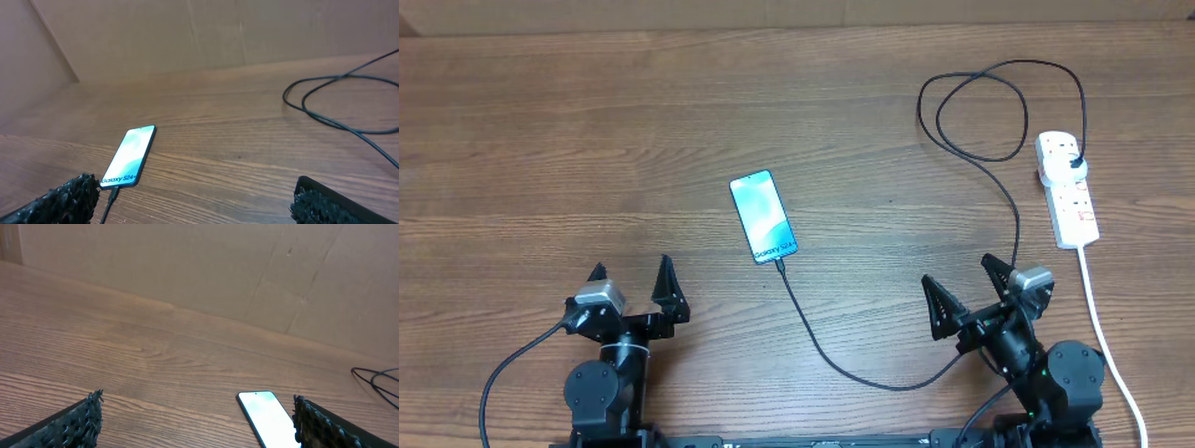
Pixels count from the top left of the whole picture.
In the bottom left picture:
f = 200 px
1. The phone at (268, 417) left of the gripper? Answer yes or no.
No
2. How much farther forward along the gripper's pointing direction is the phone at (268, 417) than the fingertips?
15.8 cm
